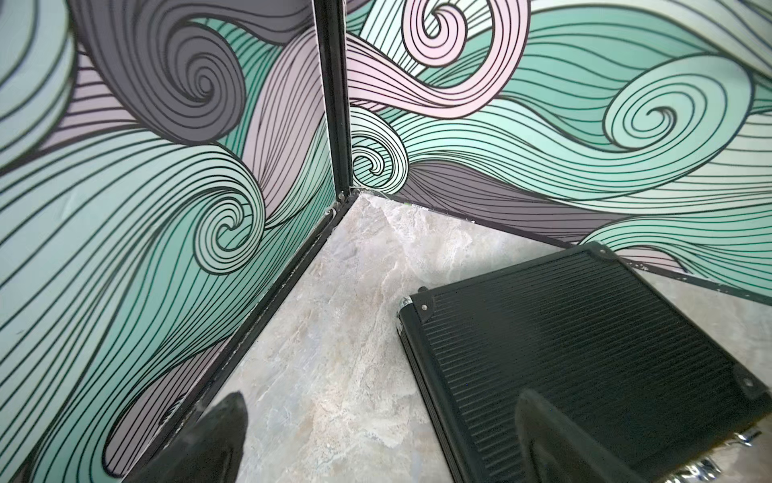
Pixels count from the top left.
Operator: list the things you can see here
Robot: black ribbed case, marbled surface, swirl-patterned walls, dark gripper fingers
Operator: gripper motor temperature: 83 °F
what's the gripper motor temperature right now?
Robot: 83 °F
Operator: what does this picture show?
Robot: a black ribbed case with metal latches lies on a marbled surface in a corner between two walls with green, pink and grey swirls, with dark gripper fingers at the bottom edge.
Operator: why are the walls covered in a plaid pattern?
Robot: they aren't plaid, they have a swirly wave pattern
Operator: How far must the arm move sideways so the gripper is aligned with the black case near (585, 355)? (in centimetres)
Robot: Something like 20.1 cm to the right.
